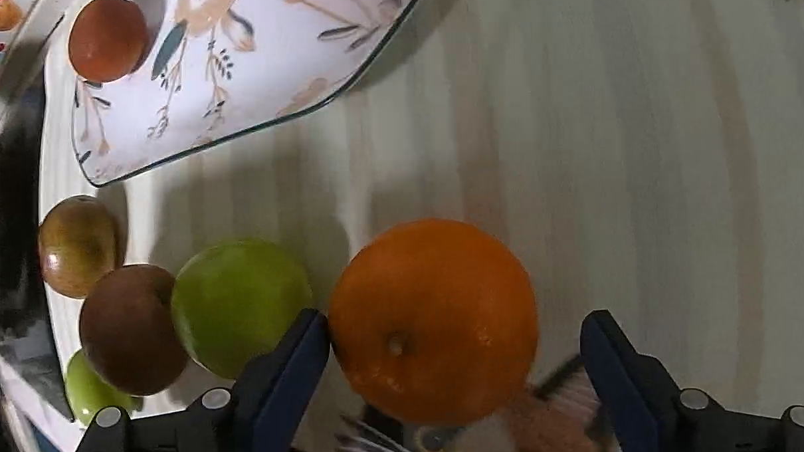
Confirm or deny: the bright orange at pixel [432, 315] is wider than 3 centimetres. yes
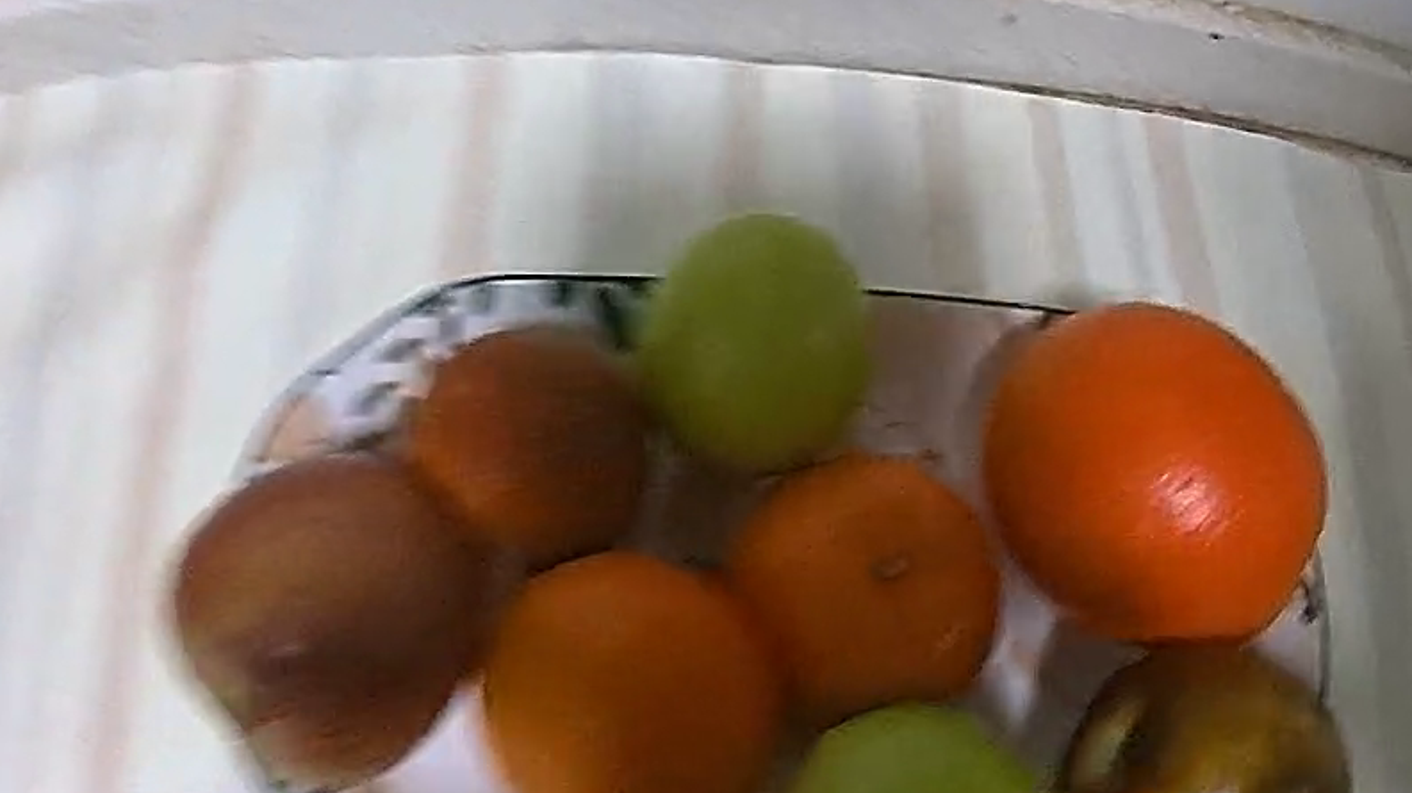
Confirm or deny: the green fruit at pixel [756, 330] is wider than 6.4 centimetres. no
